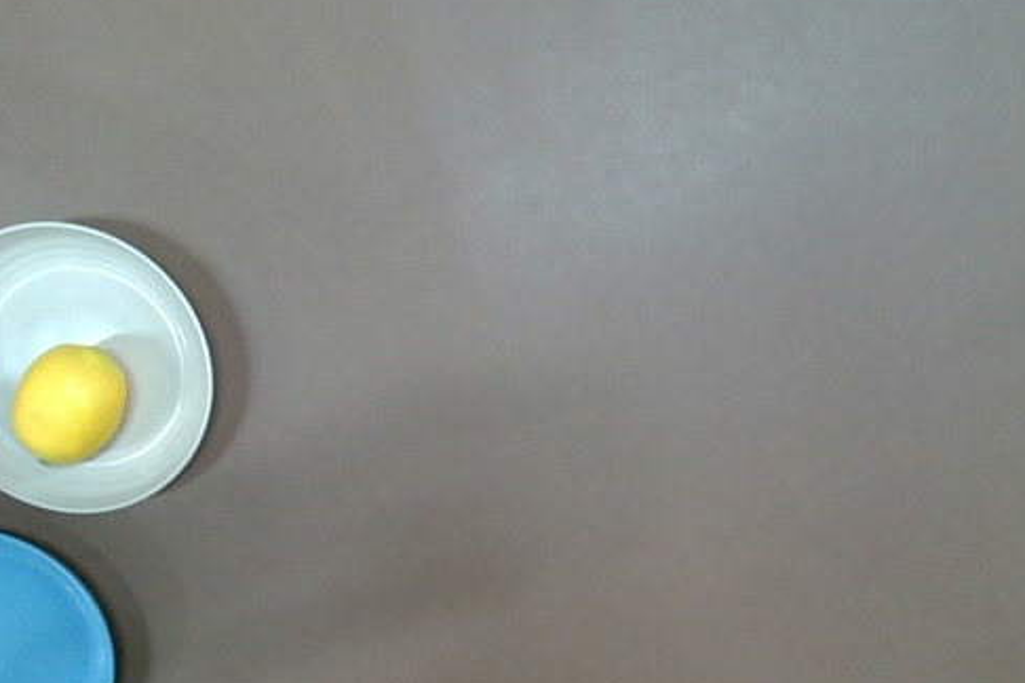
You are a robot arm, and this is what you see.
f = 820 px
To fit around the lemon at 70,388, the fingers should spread 3.0 inches.
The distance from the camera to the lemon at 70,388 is 20.2 inches.
